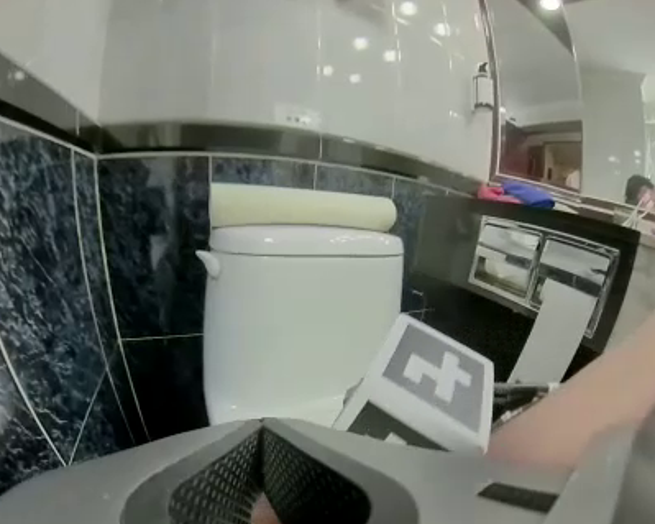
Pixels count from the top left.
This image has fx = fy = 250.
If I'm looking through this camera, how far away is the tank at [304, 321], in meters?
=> 0.389 m
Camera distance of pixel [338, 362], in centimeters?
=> 43.2 cm
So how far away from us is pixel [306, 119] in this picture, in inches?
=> 20.3 in
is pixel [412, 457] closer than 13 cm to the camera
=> Yes
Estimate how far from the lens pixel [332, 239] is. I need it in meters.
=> 0.395 m
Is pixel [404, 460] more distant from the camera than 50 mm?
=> Yes
